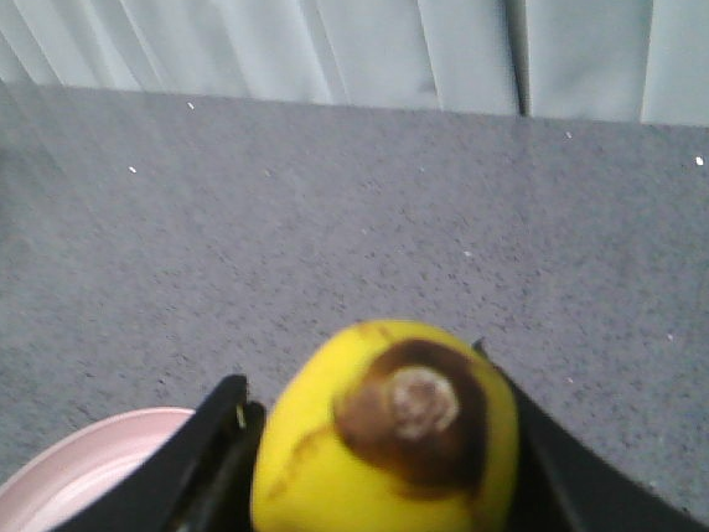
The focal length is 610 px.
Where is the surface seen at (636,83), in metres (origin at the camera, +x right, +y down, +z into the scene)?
(0.244, -0.158, 0.530)

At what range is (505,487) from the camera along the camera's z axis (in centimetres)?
8.3

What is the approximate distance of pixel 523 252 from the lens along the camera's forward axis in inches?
18.15

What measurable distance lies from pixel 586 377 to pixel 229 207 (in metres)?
0.37

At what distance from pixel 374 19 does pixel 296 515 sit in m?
0.60

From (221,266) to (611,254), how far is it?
315 millimetres

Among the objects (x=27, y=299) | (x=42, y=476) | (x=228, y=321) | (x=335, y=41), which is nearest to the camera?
(x=42, y=476)

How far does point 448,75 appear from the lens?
60.3 centimetres

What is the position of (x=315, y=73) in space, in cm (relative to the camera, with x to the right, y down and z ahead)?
(-4.5, -22.1, 69.7)

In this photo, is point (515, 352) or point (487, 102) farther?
point (487, 102)

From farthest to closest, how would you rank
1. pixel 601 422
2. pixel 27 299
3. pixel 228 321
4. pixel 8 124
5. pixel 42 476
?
pixel 8 124 → pixel 27 299 → pixel 228 321 → pixel 42 476 → pixel 601 422

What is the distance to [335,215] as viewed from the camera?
550 mm

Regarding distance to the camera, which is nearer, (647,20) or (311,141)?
(647,20)

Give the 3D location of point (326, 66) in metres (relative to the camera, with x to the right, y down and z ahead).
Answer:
(-0.031, -0.224, 0.679)

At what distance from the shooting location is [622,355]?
1.233 ft

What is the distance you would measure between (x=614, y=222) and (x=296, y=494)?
43.9cm

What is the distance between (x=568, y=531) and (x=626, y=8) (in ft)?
1.71

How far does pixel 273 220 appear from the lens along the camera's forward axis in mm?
568

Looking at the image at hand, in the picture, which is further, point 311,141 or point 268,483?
point 311,141

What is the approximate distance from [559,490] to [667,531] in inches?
0.47

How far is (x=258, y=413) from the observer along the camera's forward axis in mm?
99

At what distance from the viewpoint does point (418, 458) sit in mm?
77

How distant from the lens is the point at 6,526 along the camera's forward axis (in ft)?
1.21
